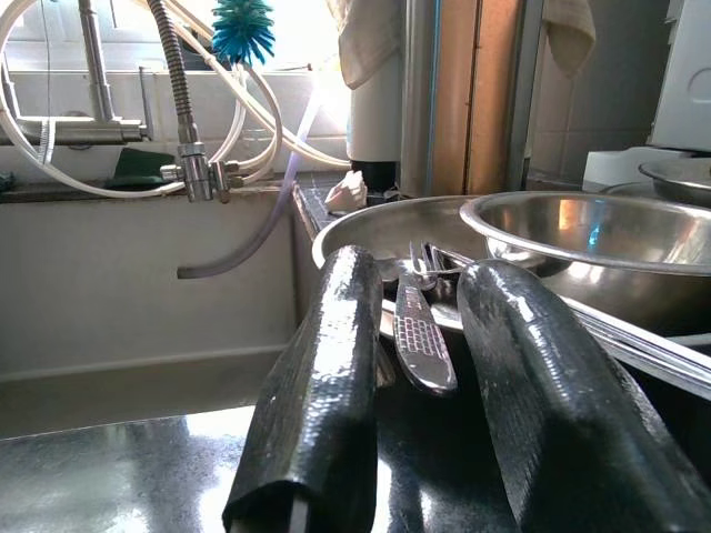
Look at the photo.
Between the spot at pixel (523,280) and the spoon handle @ (423,335), the object deeper in the scene is the spoon handle @ (423,335).
The spot at pixel (468,20) appears at a camera distance of 0.349 metres.
From where the picture was taken, the spot at pixel (316,395) is about 0.058 metres away.
The range from the camera to the spot at pixel (482,134) is 0.376 metres.
